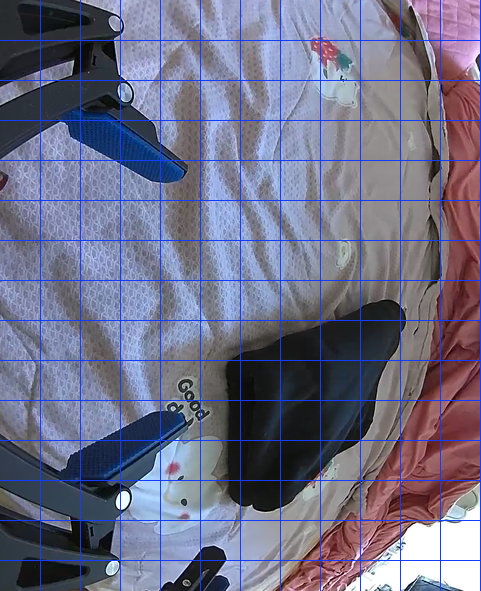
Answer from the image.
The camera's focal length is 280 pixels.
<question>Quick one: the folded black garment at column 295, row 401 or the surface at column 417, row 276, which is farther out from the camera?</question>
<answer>The surface at column 417, row 276</answer>
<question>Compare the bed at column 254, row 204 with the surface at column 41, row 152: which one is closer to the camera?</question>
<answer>The surface at column 41, row 152</answer>
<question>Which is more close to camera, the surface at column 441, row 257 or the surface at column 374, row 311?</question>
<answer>The surface at column 374, row 311</answer>
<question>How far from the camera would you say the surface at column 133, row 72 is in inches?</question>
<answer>4.6 inches</answer>
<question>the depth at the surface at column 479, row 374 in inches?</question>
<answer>18.6 inches</answer>
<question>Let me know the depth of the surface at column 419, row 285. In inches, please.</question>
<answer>18.7 inches</answer>
